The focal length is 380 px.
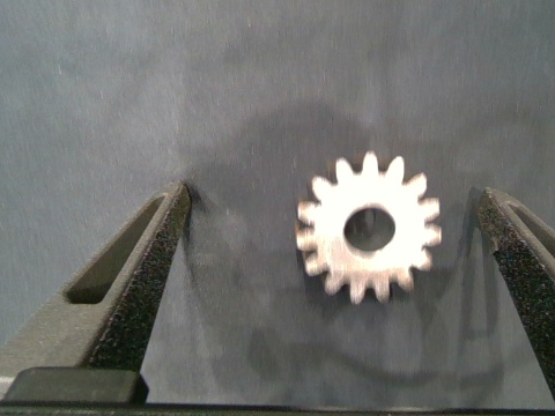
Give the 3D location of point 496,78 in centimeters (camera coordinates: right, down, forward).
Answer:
(7.6, -4.5, 12.4)

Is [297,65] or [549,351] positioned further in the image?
[297,65]

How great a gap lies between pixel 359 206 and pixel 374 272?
0.076 feet

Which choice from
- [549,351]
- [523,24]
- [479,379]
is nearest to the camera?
[549,351]

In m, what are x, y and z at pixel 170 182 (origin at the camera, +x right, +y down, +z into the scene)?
(-0.037, -0.009, 0.132)

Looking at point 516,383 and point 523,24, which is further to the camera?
point 516,383

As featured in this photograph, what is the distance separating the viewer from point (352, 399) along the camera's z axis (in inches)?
5.68

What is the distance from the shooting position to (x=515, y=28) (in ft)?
0.397

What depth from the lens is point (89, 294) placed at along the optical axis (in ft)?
0.279

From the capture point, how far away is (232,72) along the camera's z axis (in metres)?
0.126

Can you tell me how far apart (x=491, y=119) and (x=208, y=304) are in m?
0.121

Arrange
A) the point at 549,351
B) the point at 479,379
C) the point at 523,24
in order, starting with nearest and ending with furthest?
the point at 549,351 < the point at 523,24 < the point at 479,379

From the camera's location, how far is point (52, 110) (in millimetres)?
129

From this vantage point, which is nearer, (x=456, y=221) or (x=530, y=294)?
(x=530, y=294)

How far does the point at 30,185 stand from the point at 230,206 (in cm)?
6.8

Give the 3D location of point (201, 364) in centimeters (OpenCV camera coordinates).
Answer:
(-2.8, 5.9, 14.3)

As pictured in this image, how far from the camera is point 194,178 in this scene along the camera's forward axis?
0.132m

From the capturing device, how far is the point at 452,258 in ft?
0.439

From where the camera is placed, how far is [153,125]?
0.129m

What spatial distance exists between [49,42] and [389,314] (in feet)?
0.491

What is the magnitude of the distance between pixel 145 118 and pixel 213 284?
0.062 metres

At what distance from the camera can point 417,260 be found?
0.124 metres

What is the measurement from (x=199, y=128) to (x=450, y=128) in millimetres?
86
